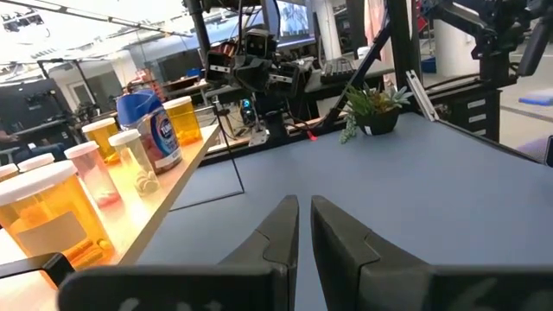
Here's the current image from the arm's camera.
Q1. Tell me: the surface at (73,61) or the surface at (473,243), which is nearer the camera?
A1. the surface at (473,243)

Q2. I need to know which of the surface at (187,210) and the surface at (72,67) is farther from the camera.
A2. the surface at (72,67)

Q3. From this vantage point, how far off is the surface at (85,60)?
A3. roughly 11.1 ft

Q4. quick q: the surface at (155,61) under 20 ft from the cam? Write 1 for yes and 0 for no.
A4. 1

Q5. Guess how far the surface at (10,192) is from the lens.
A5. roughly 0.5 ft

